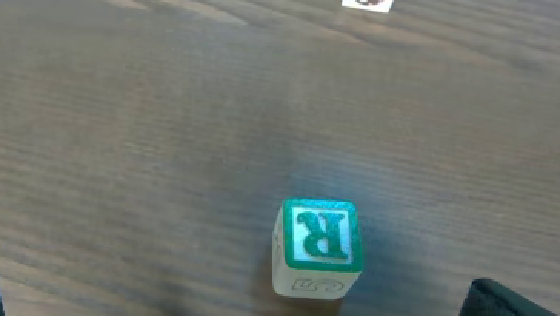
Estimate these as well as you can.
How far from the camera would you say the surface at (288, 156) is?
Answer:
252 millimetres
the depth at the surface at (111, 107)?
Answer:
254 millimetres
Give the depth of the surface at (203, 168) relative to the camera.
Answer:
241 millimetres
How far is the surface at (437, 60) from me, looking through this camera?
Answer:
306 millimetres
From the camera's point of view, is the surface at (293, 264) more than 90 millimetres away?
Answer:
Yes
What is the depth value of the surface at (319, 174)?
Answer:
249 millimetres
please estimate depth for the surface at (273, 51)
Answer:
292 millimetres
